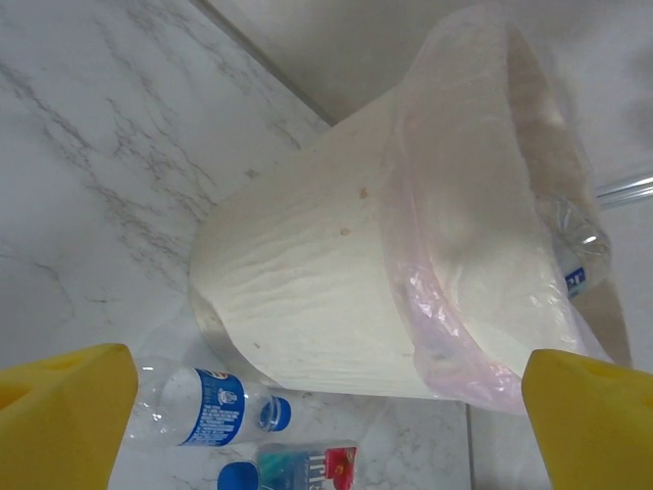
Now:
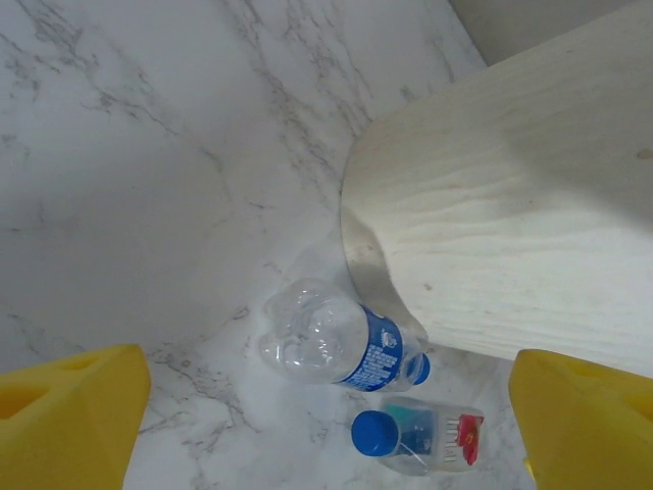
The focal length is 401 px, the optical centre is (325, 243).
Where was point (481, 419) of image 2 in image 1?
[353, 449]
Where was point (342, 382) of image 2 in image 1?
[185, 443]
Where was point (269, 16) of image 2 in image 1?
[98, 140]
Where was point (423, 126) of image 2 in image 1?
[238, 212]
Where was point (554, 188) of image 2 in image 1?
[305, 259]
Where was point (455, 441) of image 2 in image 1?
[322, 475]
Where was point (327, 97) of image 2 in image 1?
[165, 194]
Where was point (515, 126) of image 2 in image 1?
[282, 212]
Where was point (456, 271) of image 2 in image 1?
[269, 330]
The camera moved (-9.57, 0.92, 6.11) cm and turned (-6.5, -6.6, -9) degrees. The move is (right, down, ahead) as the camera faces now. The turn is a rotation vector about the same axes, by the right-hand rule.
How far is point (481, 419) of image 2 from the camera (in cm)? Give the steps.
Match in image 1: (353, 449)
Lens distortion: small
With the camera's turn undone = (353, 449) rotated by (6.5, 6.6, 9) degrees = (369, 402)
Parallax in x = 369 - 481 = -112 px
Pixels from centre = 369 - 325 = 44 px
Depth = (focal length · move right - pixels from centre · move ahead) / parallax = (401 · (-9.57) - 44 · 6.11) / (-112) = (-3837.57 - 268.84) / (-112) = -4106.41 / (-112) = 36.7 cm
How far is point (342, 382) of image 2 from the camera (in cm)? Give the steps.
Match in image 1: (185, 443)
Lens distortion: small
With the camera's turn undone = (185, 443) rotated by (6.5, 6.6, 9) degrees = (216, 365)
Parallax in x = 216 - 342 = -126 px
Pixels from centre = 216 - 325 = -109 px
Depth = (focal length · move right - pixels from centre · move ahead) / parallax = (401 · (-9.57) - (-109) · 6.11) / (-126) = (-3837.57 - (-665.99)) / (-126) = -3171.58 / (-126) = 25.2 cm
